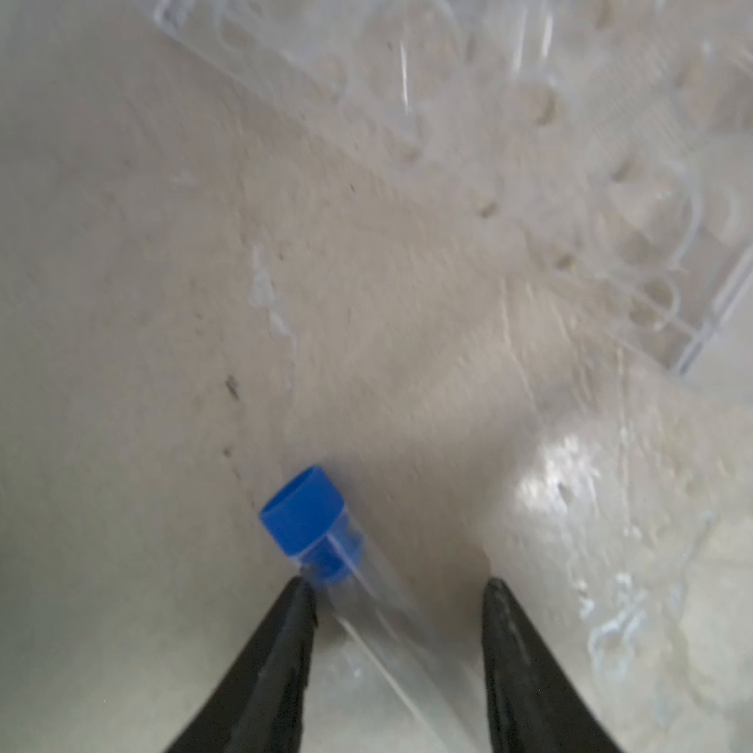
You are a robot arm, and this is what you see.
camera-to-blue lid seen at (303, 513) distance = 0.09 m
